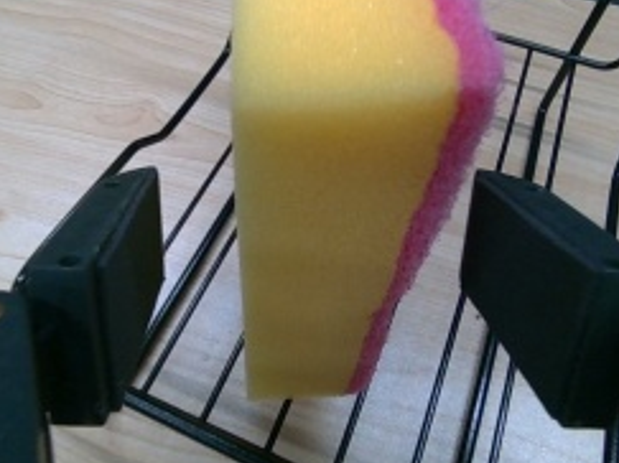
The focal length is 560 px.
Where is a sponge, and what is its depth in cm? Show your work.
Position in the image: (342, 141)
Edges: (235, 142), (480, 142)
Span in the image = 480 - 235 = 245 px
Actual span ≈ 2.9 cm
Depth = focal length × actual span / span in the image = 560 × 2.9 / 245 = 6.6 cm
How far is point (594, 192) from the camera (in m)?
0.228
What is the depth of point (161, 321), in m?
0.192
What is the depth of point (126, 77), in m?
0.269
